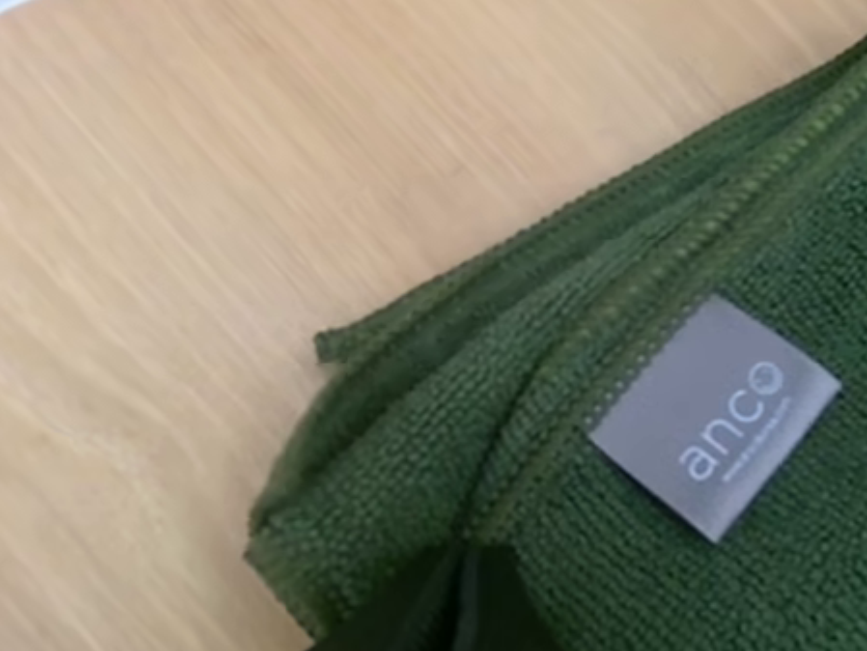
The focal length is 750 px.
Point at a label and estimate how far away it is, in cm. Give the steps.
Position in the image: (715, 416)
Edges: (648, 492), (778, 333)
Span in the image = √((778 - 648)² + (492 - 333)²) = 205 px
Physical span ≈ 3.6 cm
Distance = focal length × physical span / span in the image = 750 × 3.6 / 205 = 13.2 cm
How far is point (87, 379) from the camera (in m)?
0.123
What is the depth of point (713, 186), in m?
0.145
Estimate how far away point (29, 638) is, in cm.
11.2
